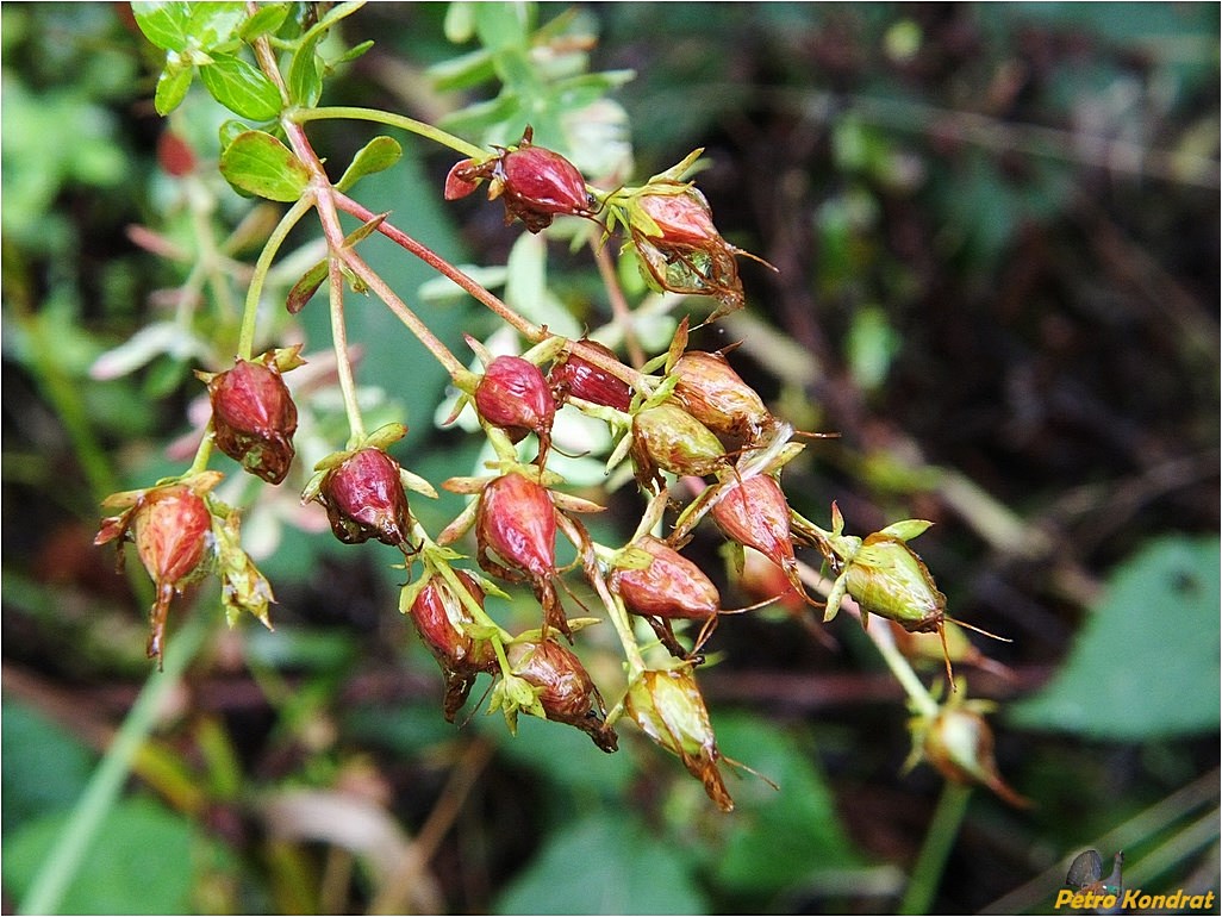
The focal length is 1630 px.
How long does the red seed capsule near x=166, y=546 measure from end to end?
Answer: About 1.0 centimetres
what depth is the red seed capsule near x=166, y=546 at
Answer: About 9.0 centimetres
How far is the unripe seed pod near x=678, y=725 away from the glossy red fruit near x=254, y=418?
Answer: About 2.8 centimetres
